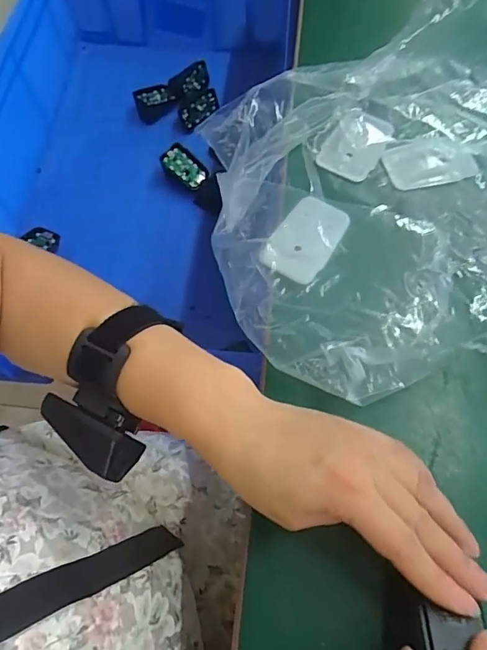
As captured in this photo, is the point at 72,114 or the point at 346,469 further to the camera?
the point at 72,114

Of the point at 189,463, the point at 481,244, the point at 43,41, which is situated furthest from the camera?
the point at 43,41

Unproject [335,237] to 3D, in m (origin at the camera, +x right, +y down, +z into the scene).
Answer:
(0.067, -0.064, 0.333)

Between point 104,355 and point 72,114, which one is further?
point 72,114

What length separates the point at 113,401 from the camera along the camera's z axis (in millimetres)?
276

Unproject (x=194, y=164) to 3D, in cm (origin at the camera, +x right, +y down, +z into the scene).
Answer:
(-6.9, -22.5, 64.2)

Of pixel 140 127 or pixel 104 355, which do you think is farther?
pixel 140 127

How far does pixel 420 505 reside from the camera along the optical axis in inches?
9.21

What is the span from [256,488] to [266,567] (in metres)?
0.07

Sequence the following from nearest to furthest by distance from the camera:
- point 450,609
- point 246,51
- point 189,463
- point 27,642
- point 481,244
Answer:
1. point 450,609
2. point 27,642
3. point 481,244
4. point 189,463
5. point 246,51

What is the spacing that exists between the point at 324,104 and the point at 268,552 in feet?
1.03

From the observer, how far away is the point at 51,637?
10.15 inches

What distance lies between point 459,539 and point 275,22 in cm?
74.0

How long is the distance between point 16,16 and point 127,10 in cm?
18.4

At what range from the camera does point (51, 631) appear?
25.9 centimetres

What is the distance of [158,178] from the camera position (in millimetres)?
650

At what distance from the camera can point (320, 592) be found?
0.861 ft

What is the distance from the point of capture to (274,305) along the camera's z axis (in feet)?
1.04

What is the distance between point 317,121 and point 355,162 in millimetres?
43

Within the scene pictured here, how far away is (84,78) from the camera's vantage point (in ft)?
2.36

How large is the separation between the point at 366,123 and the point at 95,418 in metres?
0.29

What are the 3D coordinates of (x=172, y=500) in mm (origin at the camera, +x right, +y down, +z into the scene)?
(-59, 148, 385)

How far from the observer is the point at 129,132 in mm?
681
